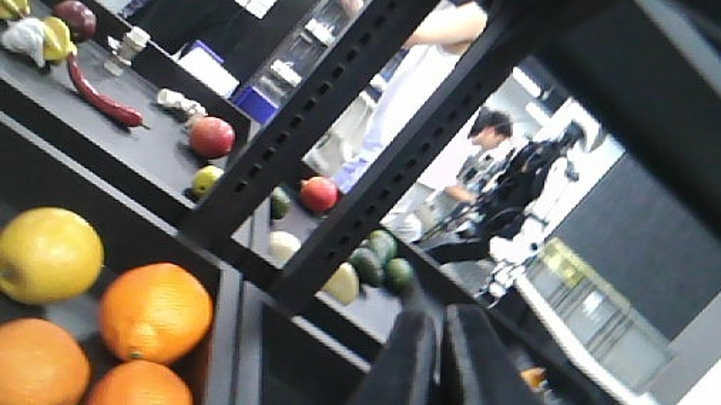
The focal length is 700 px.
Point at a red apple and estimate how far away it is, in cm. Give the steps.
Position in the image: (210, 131)
Edge pixels: (190, 138), (234, 138)
Span in the image = 234 − 190 = 44 px
True span ≈ 7.9 cm
Distance from the camera = focal length × true span / span in the image = 700 × 7.9 / 44 = 125.7 cm
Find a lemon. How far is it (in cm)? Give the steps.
Position in the image: (52, 251)
Edge pixels: (52, 207), (52, 301)
Span in the image = 301 − 207 = 94 px
True span ≈ 8.0 cm
Distance from the camera = focal length × true span / span in the image = 700 × 8.0 / 94 = 59.6 cm
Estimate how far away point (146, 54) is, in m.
1.477
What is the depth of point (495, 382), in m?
0.095
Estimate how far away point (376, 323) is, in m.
1.289
